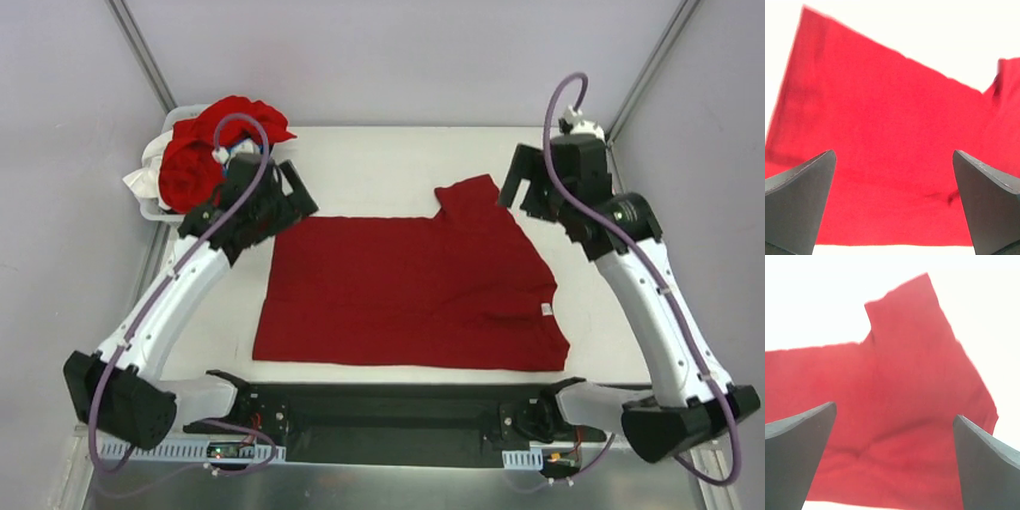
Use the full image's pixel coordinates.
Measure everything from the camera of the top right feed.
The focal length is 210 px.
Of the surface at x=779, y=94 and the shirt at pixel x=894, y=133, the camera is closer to the surface at x=779, y=94.
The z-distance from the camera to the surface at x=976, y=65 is 0.427 meters.
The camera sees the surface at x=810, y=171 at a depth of 0.106 meters.
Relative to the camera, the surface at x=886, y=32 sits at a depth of 0.349 meters.
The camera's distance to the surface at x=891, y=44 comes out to 0.354 meters.
